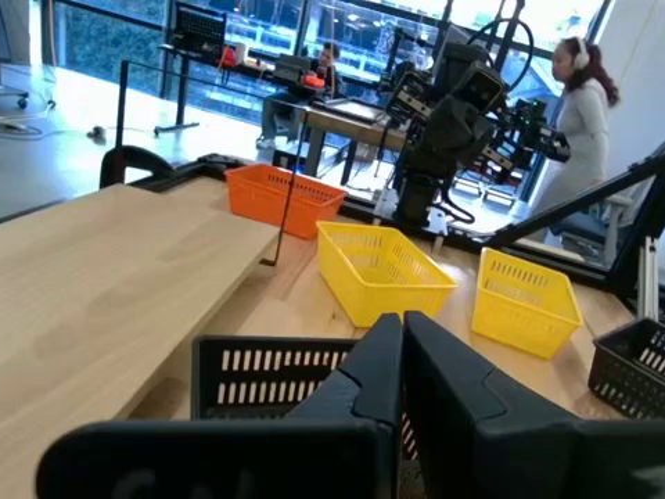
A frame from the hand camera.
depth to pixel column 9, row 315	29cm.
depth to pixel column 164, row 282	36cm.
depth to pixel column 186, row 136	449cm.
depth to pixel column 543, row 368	45cm.
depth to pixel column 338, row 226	55cm.
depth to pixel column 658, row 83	241cm.
